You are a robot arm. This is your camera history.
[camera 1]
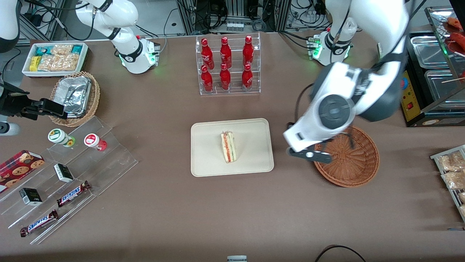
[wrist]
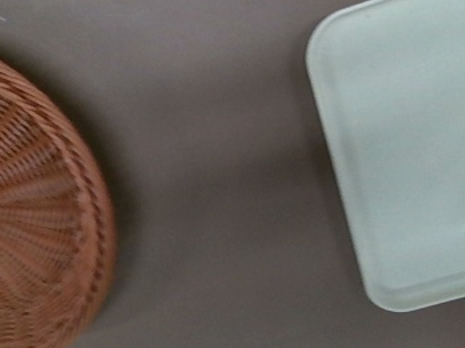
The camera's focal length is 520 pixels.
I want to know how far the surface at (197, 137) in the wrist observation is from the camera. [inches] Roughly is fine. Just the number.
16

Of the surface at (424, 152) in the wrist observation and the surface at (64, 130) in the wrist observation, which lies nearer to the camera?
surface at (64, 130) in the wrist observation

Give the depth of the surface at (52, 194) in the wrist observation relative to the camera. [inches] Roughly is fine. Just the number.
16

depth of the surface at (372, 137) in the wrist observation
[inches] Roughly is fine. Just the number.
16

